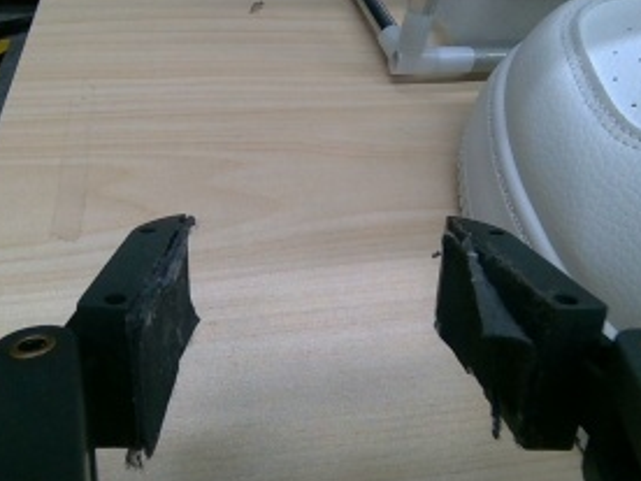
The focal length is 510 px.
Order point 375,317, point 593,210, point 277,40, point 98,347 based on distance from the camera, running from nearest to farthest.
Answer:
point 98,347
point 593,210
point 375,317
point 277,40

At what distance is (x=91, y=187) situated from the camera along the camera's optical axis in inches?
6.55

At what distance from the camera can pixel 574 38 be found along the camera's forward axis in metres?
0.157

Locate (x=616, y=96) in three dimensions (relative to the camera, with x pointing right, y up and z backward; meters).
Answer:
(0.076, 0.037, -0.137)

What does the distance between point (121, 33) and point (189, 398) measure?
187mm

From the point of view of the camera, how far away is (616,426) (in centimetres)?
6.9

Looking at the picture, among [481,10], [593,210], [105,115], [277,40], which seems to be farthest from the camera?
[481,10]

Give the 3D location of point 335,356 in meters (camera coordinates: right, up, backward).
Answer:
(0.004, -0.031, -0.138)

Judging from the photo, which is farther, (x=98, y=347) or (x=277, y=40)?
(x=277, y=40)

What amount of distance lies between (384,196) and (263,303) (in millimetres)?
62

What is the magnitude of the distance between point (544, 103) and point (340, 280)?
0.254ft

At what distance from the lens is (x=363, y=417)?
0.129 metres

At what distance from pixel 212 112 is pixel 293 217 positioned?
0.211 feet

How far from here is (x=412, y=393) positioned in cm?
13.4

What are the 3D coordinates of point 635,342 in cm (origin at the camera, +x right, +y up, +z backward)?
(4.1, -1.3, -7.0)

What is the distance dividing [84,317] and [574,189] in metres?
0.118

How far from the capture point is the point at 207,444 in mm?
119

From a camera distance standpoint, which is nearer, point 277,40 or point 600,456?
point 600,456

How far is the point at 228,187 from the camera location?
17.4 cm

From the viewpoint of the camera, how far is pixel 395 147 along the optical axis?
7.85 inches

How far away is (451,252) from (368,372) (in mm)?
51

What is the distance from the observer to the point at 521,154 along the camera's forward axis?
151 millimetres

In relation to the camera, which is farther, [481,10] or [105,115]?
[481,10]
